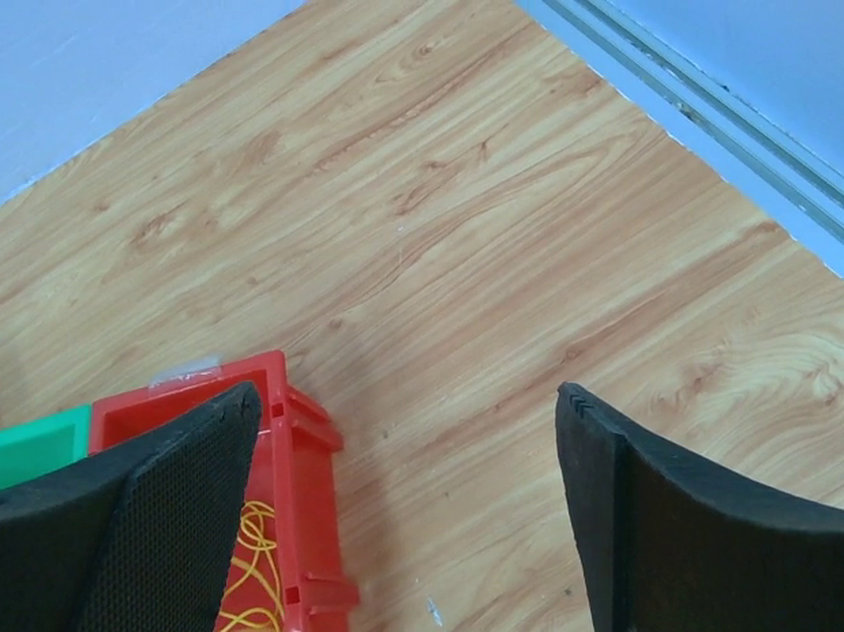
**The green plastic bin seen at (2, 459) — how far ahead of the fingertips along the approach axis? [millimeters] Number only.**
82

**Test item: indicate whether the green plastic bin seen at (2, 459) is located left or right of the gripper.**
left

